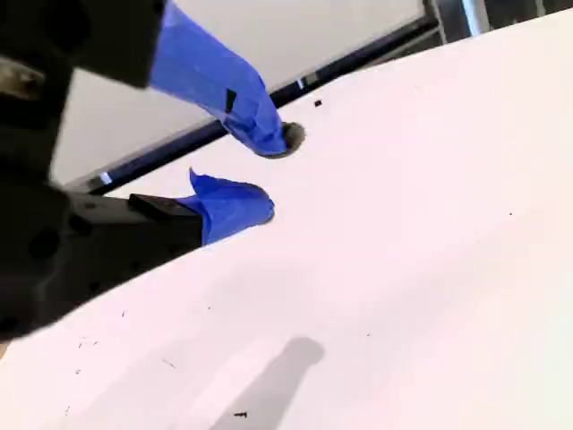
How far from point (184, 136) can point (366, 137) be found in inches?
26.96

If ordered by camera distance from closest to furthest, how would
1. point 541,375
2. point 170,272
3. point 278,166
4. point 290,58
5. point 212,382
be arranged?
point 541,375
point 212,382
point 170,272
point 278,166
point 290,58

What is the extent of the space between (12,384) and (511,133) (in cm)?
32.0

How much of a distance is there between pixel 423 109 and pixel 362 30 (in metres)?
0.777

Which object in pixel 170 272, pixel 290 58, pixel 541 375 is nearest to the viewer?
pixel 541 375

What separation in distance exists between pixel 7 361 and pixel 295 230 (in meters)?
0.197

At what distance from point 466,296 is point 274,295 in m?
0.085

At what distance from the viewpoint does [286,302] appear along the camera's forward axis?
16.7cm

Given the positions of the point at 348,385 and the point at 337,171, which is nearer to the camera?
the point at 348,385

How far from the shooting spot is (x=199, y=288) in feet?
0.725

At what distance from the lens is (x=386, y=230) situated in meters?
0.187

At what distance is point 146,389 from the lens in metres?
0.154

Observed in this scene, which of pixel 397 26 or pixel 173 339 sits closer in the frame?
pixel 173 339

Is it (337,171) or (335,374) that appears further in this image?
(337,171)

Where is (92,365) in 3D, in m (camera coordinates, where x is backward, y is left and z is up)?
(-0.191, 0.103, -0.084)

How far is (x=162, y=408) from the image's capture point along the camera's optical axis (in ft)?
0.456

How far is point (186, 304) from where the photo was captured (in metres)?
0.209

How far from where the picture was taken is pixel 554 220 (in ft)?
0.464

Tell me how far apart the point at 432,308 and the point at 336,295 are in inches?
1.64

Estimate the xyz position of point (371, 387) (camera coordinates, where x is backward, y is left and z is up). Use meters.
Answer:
(-0.108, -0.018, -0.055)

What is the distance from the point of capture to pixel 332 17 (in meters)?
1.000

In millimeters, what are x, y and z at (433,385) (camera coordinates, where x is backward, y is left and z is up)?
(-100, -32, -50)

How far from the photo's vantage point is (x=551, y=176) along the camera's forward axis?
0.171 m
